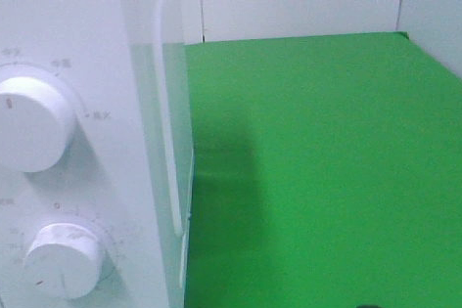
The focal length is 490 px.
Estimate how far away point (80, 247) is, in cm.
23.4
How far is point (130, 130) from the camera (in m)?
0.22
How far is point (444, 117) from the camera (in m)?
0.65
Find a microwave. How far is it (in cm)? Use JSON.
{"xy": [43, 158], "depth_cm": 20.8}
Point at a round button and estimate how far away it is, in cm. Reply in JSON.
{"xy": [23, 119], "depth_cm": 19.8}
